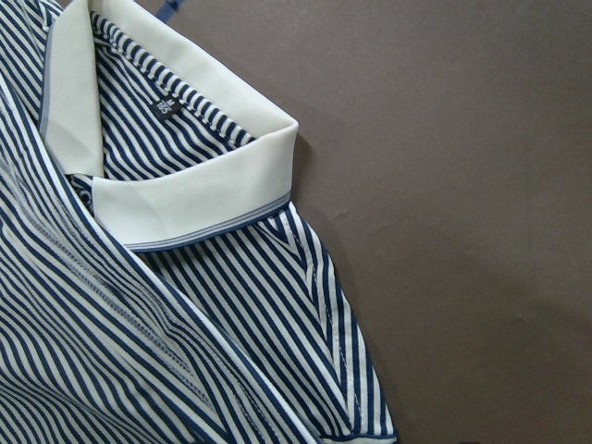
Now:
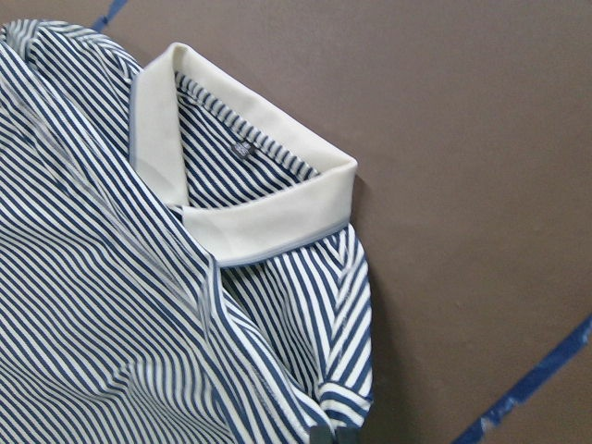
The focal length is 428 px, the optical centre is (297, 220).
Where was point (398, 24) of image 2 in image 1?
out of view
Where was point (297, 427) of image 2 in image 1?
out of view
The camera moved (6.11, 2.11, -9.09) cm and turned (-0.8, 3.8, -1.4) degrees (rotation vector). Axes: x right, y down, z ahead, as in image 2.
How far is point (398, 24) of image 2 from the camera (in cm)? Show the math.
Match in image 1: out of view, so can't triangulate
Depth ≈ 26.6 cm
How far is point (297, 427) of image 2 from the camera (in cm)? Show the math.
Match in image 1: out of view, so can't triangulate
Depth ≈ 18.4 cm
